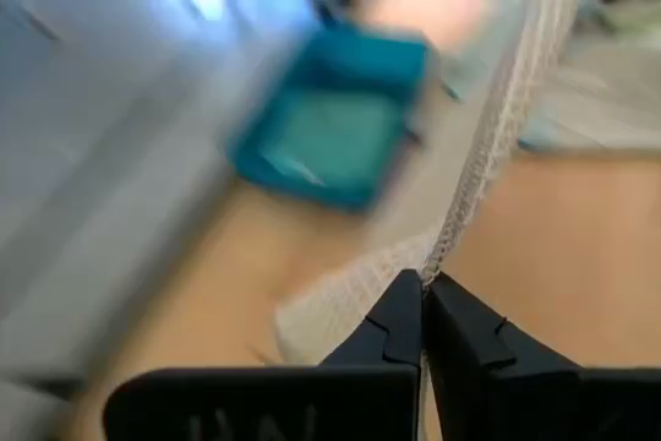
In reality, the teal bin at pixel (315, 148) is 0.186 m wide.
